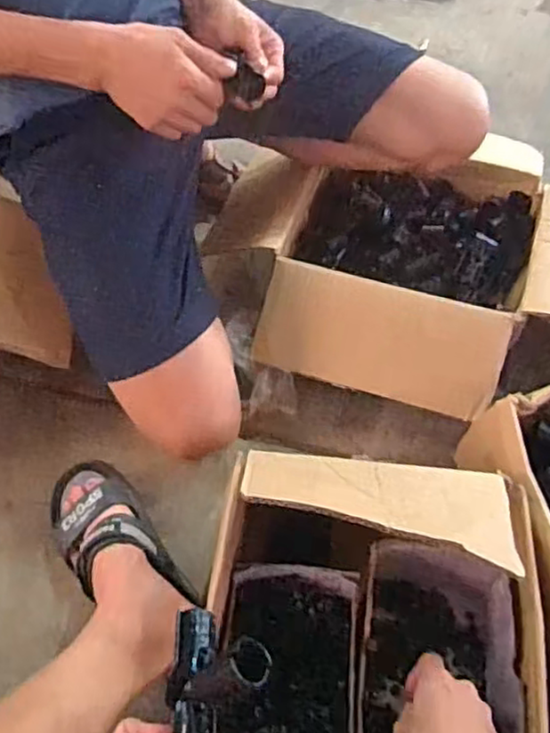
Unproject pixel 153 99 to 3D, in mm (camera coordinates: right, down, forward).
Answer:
(-127, -277, 715)

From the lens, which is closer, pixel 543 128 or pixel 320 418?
pixel 320 418

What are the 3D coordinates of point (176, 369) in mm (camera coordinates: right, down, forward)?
(-113, 4, 784)

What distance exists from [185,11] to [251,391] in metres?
0.459

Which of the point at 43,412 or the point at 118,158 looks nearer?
the point at 118,158

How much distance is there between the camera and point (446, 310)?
33.81 inches

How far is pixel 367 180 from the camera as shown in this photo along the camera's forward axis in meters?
1.066

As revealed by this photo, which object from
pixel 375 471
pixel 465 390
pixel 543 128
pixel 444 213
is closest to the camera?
pixel 375 471

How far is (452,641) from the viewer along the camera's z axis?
74.6 centimetres

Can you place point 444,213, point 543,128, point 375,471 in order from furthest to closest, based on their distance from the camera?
point 543,128
point 444,213
point 375,471

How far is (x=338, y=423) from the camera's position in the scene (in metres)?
0.918

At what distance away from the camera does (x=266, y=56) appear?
761mm

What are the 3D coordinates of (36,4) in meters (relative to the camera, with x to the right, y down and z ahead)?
(-0.244, -0.371, 0.701)

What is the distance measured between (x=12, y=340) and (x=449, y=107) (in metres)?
0.627

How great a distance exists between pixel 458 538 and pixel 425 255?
0.490m

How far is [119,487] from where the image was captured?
0.768 m

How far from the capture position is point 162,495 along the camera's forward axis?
83.0 cm

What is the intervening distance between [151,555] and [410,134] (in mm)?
617

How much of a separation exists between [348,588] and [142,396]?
311 millimetres

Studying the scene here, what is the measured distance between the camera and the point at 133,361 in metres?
0.791

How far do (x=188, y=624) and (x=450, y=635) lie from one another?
350mm

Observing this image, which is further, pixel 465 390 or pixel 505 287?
pixel 505 287

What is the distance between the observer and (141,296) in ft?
2.578
